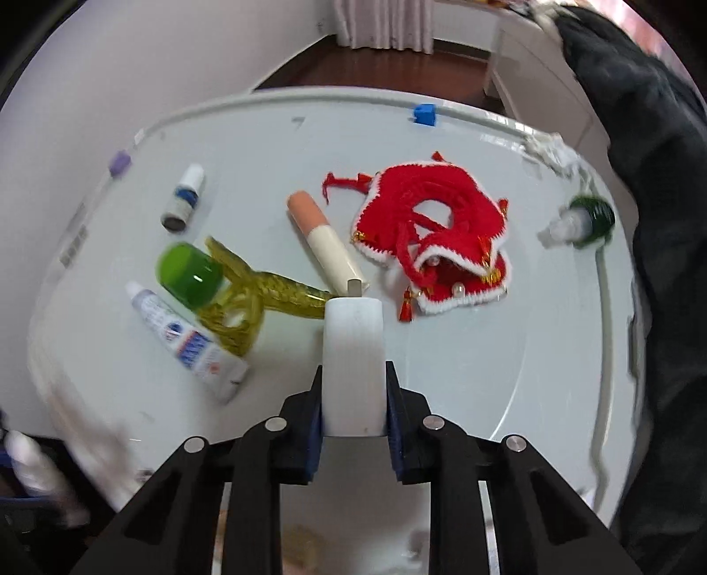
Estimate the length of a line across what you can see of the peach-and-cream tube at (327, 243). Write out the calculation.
Physical size ≈ 1.8 cm
Endpoints: (312, 253), (338, 237)
Size in the image = √((338 − 312)² + (253 − 237)²) = 31 px
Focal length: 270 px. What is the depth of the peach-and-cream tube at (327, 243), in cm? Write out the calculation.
Distance from the camera = focal length × physical size / size in the image = 270 × 1.8 / 31 = 15.7 cm
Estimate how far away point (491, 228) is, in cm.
15.0
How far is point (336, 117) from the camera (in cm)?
21.6
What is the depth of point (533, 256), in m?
0.15
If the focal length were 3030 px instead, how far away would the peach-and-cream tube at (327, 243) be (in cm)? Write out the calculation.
Distance from the camera = focal length × physical size / size in the image = 3030 × 1.8 / 31 = 175.9 cm
